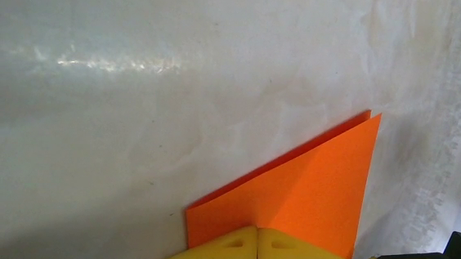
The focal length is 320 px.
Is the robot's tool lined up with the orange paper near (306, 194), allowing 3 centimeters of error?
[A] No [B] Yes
[B] Yes
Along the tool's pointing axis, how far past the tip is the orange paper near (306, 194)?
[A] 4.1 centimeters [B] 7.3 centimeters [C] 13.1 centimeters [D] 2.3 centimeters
[D] 2.3 centimeters
